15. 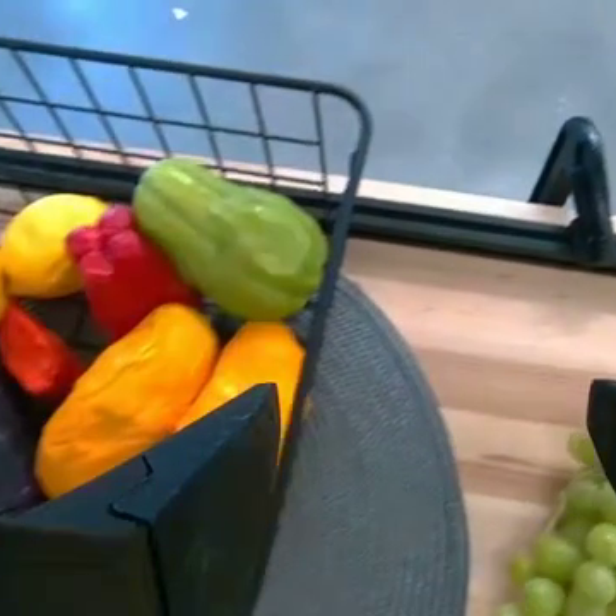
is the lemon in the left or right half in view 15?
left
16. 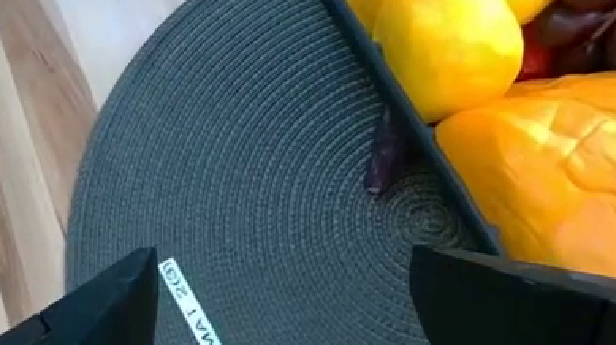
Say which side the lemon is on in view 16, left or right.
right
